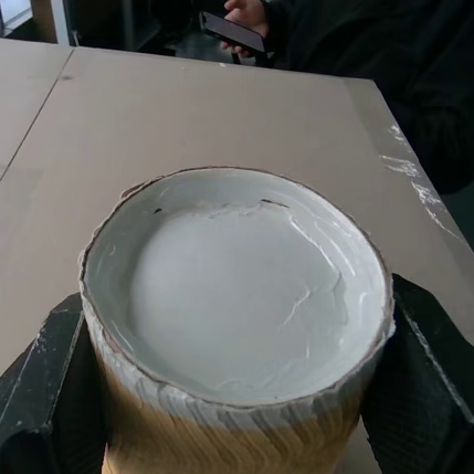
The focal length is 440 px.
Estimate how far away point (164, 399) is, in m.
0.06
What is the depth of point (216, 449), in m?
0.06
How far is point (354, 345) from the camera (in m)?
0.07
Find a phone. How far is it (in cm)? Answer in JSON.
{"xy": [232, 30], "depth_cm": 90.9}
